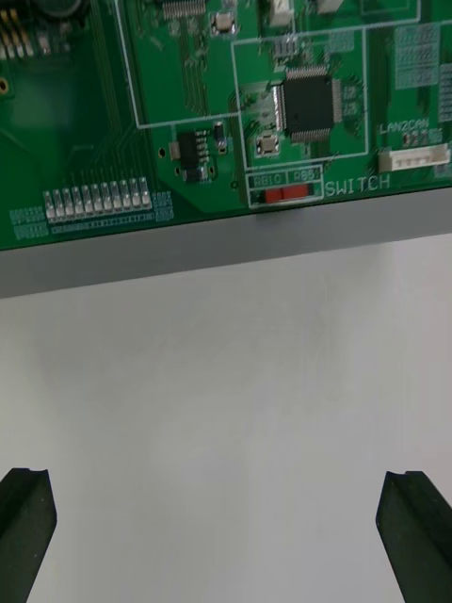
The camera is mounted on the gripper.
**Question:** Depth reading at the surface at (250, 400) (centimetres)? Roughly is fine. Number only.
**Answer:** 26

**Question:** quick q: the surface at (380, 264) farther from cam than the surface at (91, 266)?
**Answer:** Yes.

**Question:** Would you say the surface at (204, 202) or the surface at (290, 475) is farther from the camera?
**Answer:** surface at (290, 475)

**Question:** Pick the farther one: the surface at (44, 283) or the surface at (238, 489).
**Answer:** surface at (238, 489)

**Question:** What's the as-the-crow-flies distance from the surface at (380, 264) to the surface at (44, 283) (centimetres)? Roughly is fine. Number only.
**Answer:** 21

